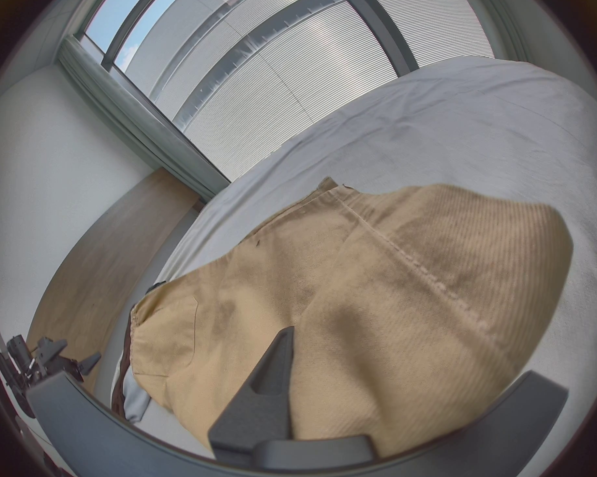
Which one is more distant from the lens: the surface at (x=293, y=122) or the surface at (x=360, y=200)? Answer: the surface at (x=293, y=122)
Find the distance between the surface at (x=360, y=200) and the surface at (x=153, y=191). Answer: 128.4 cm
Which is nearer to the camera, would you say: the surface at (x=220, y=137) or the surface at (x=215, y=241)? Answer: the surface at (x=215, y=241)
